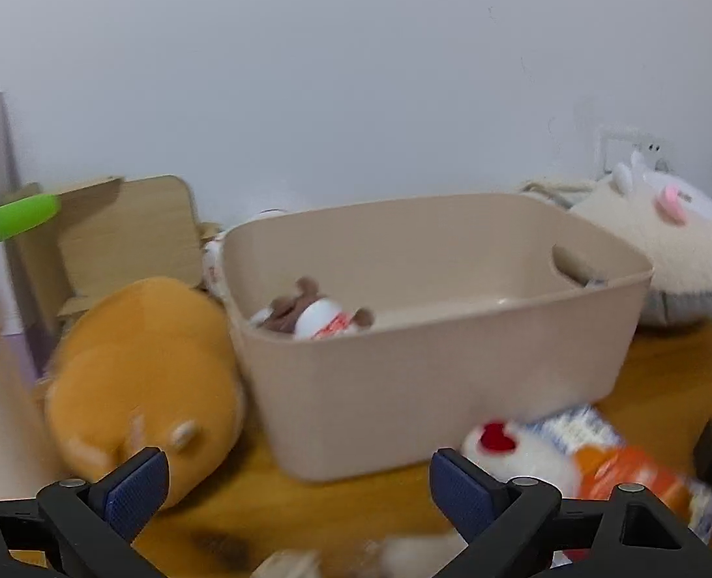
What's the 3D distance the surface at (405, 146) to the surface at (5, 177)?
Straight line: 18.9 inches.

Is it the orange plush @ (146, 376) or the surface at (373, 15) that's closer to the camera?
That's the orange plush @ (146, 376).

Is there a beige bin in view?
yes

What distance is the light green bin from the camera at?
No light green bin in view, so I can't say.

Locate a brown-and-white plush and estimate the distance from the camera (inches).
(315, 317), 11.5 inches

From this vantage point, how far off is the surface at (98, 85)?
18.3 inches or so.

